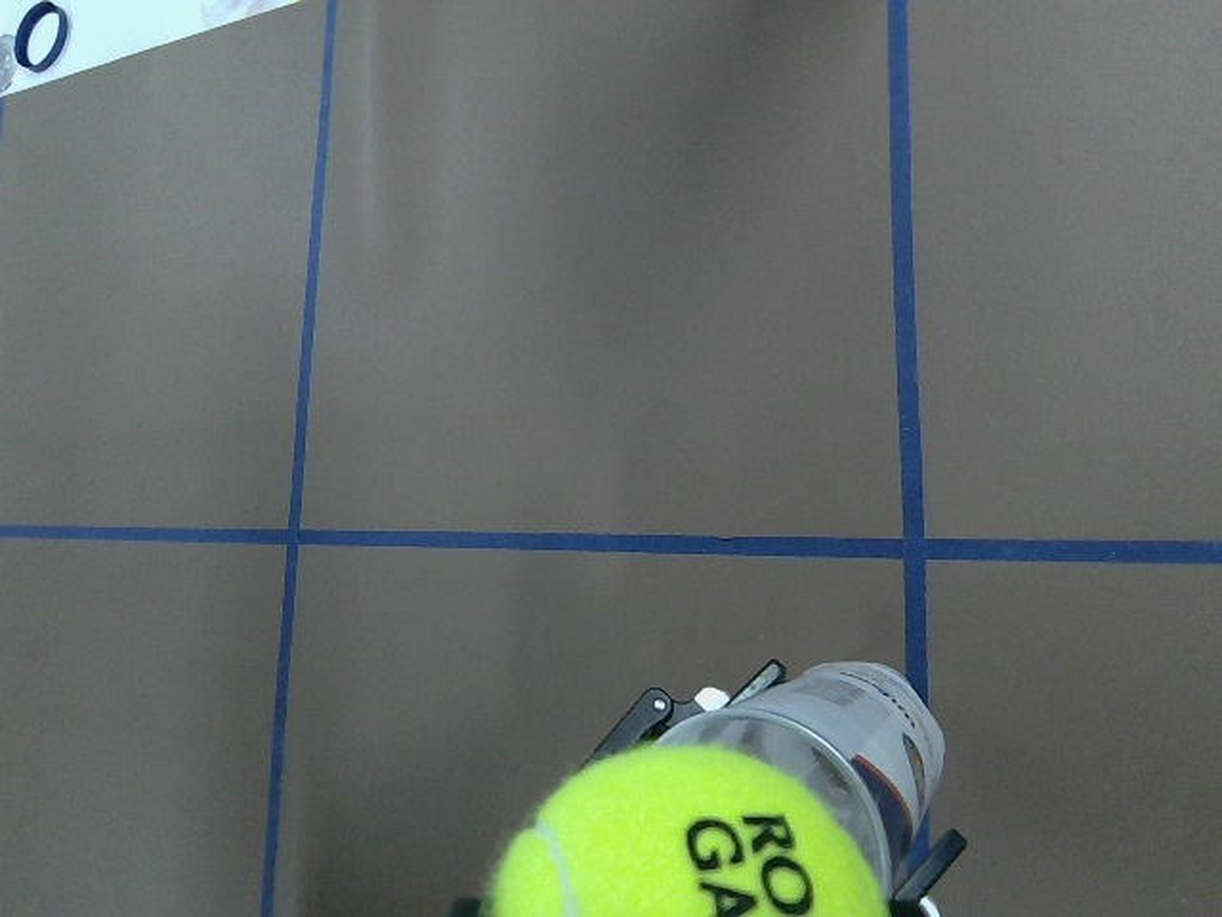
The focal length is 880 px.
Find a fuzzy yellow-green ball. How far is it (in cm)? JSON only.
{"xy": [680, 830], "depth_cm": 12.2}
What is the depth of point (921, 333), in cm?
43.6
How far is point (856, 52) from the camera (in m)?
0.466
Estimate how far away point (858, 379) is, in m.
0.446
